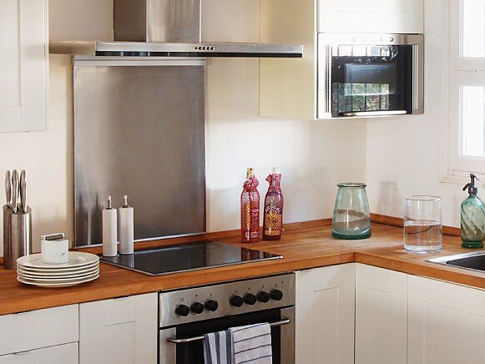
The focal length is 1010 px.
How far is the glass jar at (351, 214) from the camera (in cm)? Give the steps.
Edges: (351, 182), (351, 240)
Real size ≈ 24.9 cm
Apparent size = 240 − 182 = 58 px
Distance from the camera = focal length × real size / apparent size = 1010 × 24.9 / 58 = 433.6 cm
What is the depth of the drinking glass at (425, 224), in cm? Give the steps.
Edges: (422, 195), (422, 253)
Real size ≈ 23.6 cm
Apparent size = 253 − 195 = 58 px
Distance from the camera = focal length × real size / apparent size = 1010 × 23.6 / 58 = 411.0 cm
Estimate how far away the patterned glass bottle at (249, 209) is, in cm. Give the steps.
Edges: (250, 167), (250, 242)
Real size ≈ 32.1 cm
Apparent size = 242 − 167 = 75 px
Distance from the camera = focal length × real size / apparent size = 1010 × 32.1 / 75 = 432.3 cm
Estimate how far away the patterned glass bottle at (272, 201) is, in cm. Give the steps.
Edges: (274, 170), (272, 240)
Real size ≈ 30.4 cm
Apparent size = √((274 − 272)² + (240 − 170)²) = 70 px
Distance from the camera = focal length × real size / apparent size = 1010 × 30.4 / 70 = 438.6 cm
